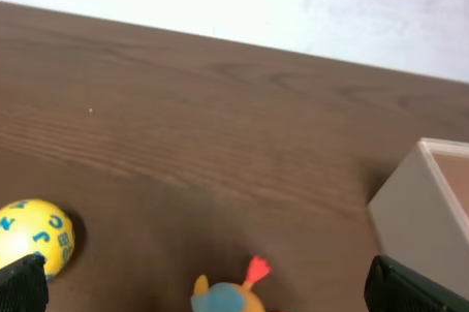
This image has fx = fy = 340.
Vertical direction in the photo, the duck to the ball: up.
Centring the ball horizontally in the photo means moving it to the right.
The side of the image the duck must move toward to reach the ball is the left.
